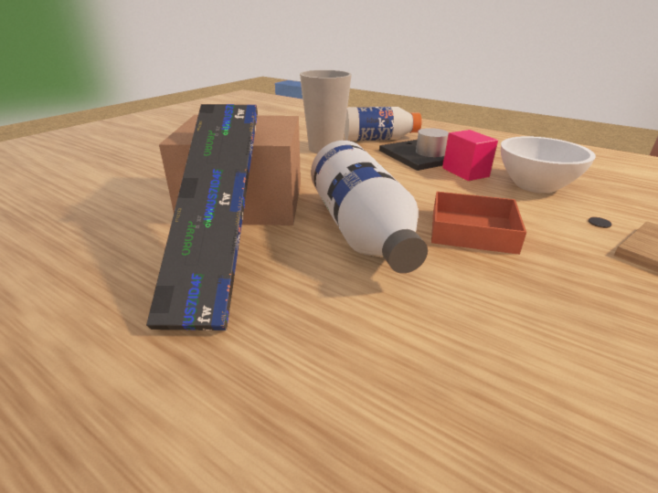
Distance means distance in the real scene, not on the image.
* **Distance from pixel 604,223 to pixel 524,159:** 0.10 m
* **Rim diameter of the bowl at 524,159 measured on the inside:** 0.09 m
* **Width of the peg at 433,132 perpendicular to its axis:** 0.04 m
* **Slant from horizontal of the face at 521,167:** 69°
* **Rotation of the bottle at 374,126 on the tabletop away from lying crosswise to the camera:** 7°
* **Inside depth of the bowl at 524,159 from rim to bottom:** 0.04 m
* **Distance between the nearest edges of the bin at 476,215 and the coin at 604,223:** 0.08 m
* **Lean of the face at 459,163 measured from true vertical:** 0°
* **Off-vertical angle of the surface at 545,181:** 33°
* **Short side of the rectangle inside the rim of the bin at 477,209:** 0.06 m
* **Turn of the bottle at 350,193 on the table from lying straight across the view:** 75°
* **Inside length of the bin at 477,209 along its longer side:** 0.07 m
